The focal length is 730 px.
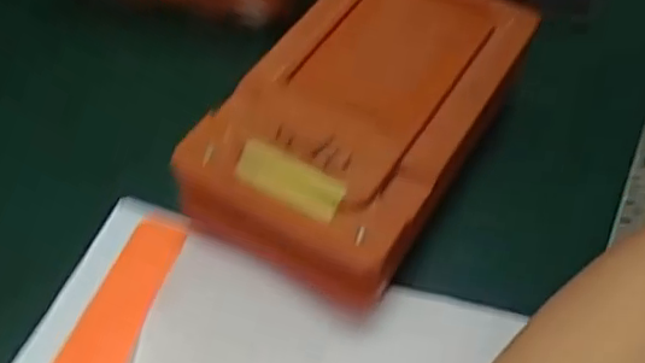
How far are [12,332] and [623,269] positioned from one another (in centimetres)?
54.0

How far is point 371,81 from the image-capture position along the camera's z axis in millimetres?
378

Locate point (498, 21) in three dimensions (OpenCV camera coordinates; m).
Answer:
(0.098, -0.089, 0.412)

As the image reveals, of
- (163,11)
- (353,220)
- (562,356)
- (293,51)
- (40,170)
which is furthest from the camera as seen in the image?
(40,170)

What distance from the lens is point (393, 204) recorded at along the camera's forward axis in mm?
345

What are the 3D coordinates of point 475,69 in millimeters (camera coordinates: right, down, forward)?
(81, -59, 390)

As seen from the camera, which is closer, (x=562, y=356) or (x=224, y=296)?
(x=562, y=356)

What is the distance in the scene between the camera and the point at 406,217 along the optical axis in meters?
0.345

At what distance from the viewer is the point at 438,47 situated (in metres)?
0.390

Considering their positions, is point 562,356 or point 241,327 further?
point 241,327

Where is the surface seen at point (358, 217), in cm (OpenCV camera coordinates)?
(1.7, 1.7, 33.6)

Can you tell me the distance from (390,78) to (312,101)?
0.141 feet

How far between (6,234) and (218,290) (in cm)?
34.4

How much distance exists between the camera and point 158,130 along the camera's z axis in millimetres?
549

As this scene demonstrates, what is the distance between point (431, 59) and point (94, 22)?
239 millimetres

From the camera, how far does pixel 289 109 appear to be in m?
0.369

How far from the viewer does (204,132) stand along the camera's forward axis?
36.2 cm

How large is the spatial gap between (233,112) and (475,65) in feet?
0.426

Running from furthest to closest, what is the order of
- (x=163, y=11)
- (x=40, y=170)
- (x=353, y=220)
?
(x=40, y=170), (x=163, y=11), (x=353, y=220)

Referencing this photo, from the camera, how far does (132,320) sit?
36.2cm

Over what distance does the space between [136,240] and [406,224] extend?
0.467ft

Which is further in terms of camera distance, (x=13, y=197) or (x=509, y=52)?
(x=13, y=197)

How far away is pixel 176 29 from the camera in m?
0.491
